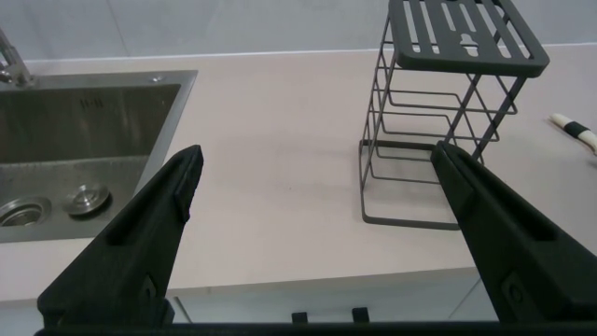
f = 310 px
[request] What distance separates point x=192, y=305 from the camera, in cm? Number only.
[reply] 31.9
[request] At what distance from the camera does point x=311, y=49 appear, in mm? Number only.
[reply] 720
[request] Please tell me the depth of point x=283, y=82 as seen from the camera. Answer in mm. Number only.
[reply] 605
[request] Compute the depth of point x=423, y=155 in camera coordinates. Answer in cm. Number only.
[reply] 44.0
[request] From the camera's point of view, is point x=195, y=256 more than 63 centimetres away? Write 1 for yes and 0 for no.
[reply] 0
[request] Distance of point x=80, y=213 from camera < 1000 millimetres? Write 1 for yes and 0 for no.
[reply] 1
